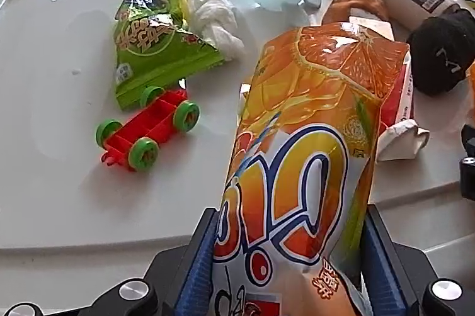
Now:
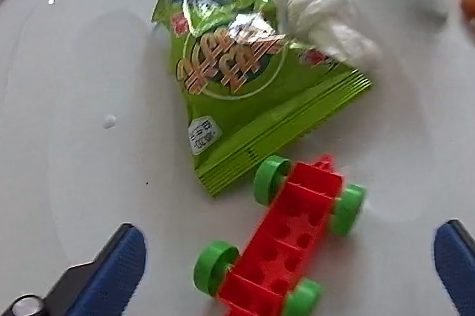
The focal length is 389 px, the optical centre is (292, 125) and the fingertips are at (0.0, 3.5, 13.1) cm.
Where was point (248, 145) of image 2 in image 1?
[146, 82]
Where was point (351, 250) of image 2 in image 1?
[188, 142]
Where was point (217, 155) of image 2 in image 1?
[128, 85]
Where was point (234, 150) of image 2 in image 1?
[138, 84]
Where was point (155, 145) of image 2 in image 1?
[99, 84]
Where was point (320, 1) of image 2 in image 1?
[209, 11]
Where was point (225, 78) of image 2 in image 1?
[139, 43]
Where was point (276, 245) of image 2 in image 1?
[144, 130]
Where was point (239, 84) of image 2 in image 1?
[146, 47]
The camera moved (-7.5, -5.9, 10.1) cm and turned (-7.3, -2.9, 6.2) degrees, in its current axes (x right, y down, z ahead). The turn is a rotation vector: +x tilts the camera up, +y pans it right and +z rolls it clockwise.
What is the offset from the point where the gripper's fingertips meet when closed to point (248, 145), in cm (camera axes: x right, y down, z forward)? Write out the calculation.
Match in image 1: (146, 82)
Lens distortion: small
With the camera's turn undone = (146, 82) rotated by (7.3, 2.9, -6.2) degrees = (159, 47)
Parallax in y = 47 - 145 = -98 px
Pixels from centre = 47 - 125 = -78 px
Depth = (focal length × move down - pixels from centre × move ahead) / parallax = (389 × (-5.9) - (-78) × 10.1) / (-98) = (-2295.1 - (-787.8)) / (-98) = -1507.3 / (-98) = 15.4 cm
Right of the camera = (x - centre x) × depth / focal length = (248 - 292) × 15.4 / 389 = -1.7 cm
Down from the camera = (y - centre y) × depth / focal length = (145 - 125) × 15.4 / 389 = 0.8 cm
Offset = (right, down, depth) - fingertips = (-1.7, 0.8, 15.4) - (0.0, 3.5, 13.1) = (-1.7, -2.7, 2.3) cm
Between the fingers? no
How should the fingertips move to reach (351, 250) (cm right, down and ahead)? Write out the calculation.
Match in image 1: (188, 142)
Lens distortion: small
With the camera's turn undone = (188, 142) rotated by (7.3, 2.9, -6.2) degrees = (208, 103)
Parallax in y = 103 - 250 = -147 px
Pixels from centre = 103 - 125 = -22 px
Depth = (focal length × move down - pixels from centre × move ahead) / parallax = (389 × (-5.9) - (-22) × 10.1) / (-147) = (-2295.1 - (-222.2)) / (-147) = -2072.9 / (-147) = 14.1 cm
Right of the camera ≈ 2.2 cm
Down from the camera ≈ 4.8 cm
Offset = (right, down, depth) - fingertips = (2.2, 4.8, 14.1) - (0.0, 3.5, 13.1) = (2.2, 1.3, 1.0) cm
Between the fingers? maybe
